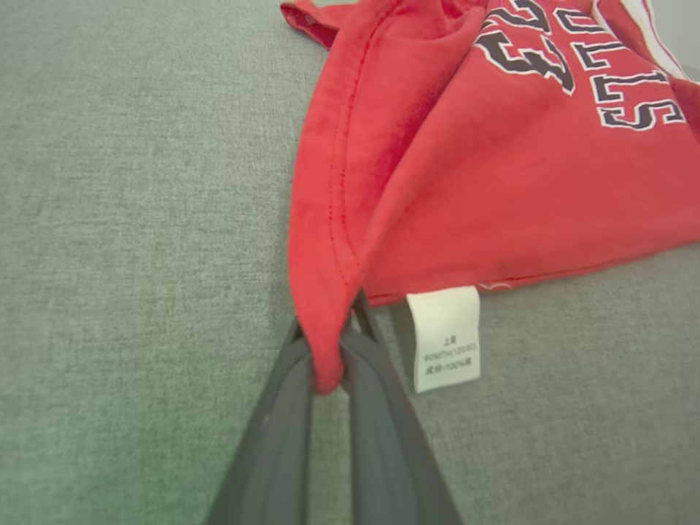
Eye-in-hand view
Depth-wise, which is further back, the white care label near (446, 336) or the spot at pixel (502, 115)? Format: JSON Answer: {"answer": "spot at pixel (502, 115)"}
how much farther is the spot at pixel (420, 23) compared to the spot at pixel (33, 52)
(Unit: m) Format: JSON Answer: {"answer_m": 0.057}
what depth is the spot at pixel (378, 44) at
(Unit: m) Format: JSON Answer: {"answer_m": 0.191}
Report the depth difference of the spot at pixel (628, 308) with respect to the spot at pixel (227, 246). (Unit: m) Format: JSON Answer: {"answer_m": 0.026}
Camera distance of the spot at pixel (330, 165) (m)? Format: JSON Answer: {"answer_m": 0.142}
